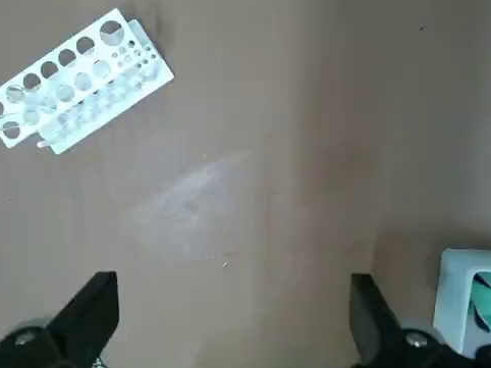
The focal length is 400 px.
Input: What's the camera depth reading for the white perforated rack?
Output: Approximately 501 mm.
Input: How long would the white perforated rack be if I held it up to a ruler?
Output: 237 mm end to end.
